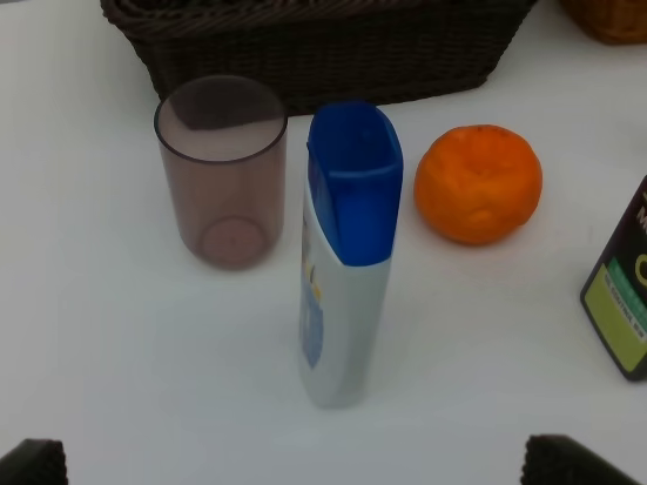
- Please identify which of the blue cap and the orange is nearest the camera.
- the blue cap
- In the real world, how long is the mauve cup? No need to be exact.
- 4 in
- Confirm or deny: the mauve cup is wider than 1.2 in.
- yes
- How far does the camera sit from the mauve cup? No need to be exact.
- 16 in
